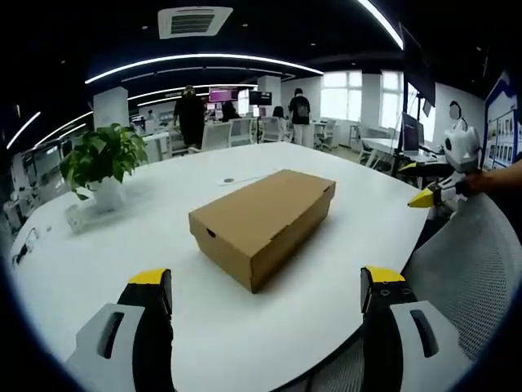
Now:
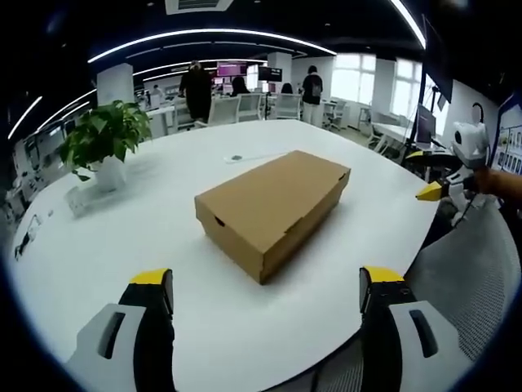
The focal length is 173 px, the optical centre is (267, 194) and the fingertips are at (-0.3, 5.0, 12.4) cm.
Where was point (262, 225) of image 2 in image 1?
[250, 234]
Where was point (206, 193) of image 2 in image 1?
[199, 209]
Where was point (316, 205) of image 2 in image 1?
[301, 214]
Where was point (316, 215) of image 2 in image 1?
[305, 225]
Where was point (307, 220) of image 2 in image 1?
[295, 229]
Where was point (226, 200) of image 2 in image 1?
[218, 215]
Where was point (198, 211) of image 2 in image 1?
[192, 225]
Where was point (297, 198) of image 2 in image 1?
[283, 209]
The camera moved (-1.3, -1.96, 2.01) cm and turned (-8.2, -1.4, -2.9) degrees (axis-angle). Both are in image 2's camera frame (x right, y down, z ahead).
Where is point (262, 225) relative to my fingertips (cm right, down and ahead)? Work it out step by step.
In image 1: (250, 234)
Lens distortion: small
With the camera's turn undone = (250, 234) rotated by (8.2, 1.4, 2.9) degrees = (253, 208)
Shift in y = 208 − 225 = -17 px
Pixels from centre = 208 − 194 = 14 px
Depth = (focal length × move down − pixels from centre × move ahead) / shift = (173 × (-1.96) − 14 × 2.01) / (-17) = (-339.08 − 28.14) / (-17) = -367.22 / (-17) = 21.6 cm
Right of the camera = (x − centre x) × depth / focal length = (262 − 267) × 21.6 / 173 = -0.6 cm
Down from the camera = (y − centre y) × depth / focal length = (225 − 194) × 21.6 / 173 = 3.9 cm
From the fingertips = (right, down, depth) − fingertips = (-0.6, 3.9, 21.6) − (-0.3, 5.0, 12.4) = (-0.3, -1.1, 9.2) cm
Between the fingers? no
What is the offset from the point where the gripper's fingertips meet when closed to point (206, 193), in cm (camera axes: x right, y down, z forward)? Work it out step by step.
In image 1: (199, 209)
Lens distortion: too large to triangulate
Depth ≈ 27.1 cm
Right of the camera ≈ -9.9 cm
Down from the camera ≈ -0.2 cm
From the fingertips = (right, down, depth) − fingertips = (-9.9, -0.2, 27.1) − (-0.3, 5.0, 12.4) = (-9.6, -5.2, 14.7) cm
Between the fingers? no
